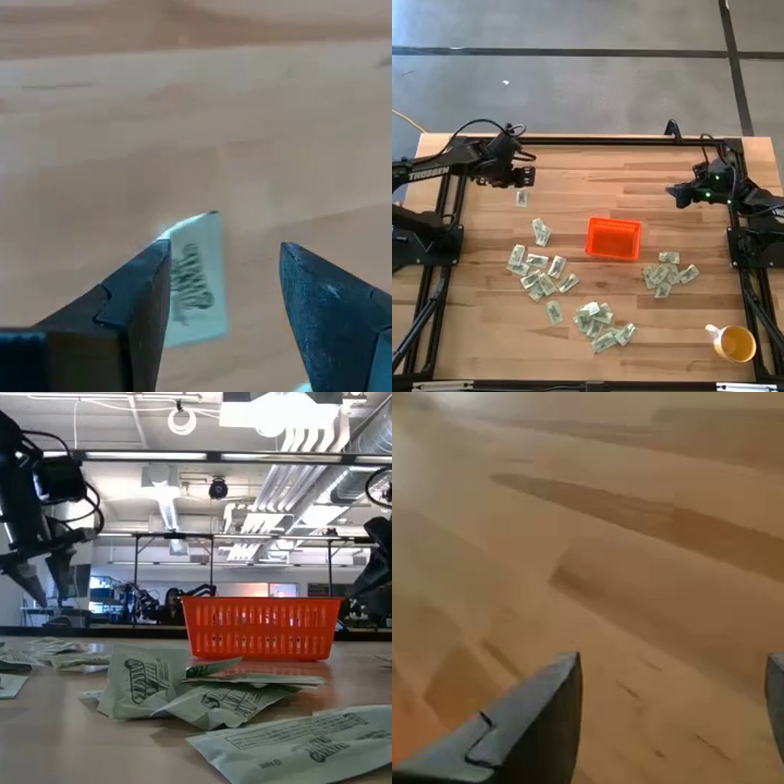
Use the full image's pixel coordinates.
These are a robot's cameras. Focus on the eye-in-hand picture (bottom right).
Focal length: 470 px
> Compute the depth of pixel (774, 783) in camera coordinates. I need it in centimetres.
about 14.3cm
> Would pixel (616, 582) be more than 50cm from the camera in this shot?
no
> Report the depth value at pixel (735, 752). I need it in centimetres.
about 15.5cm
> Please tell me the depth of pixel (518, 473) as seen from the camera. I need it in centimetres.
about 31.8cm
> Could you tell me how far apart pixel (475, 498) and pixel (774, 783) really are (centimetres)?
about 27.0cm
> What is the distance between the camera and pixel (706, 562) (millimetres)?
about 195mm
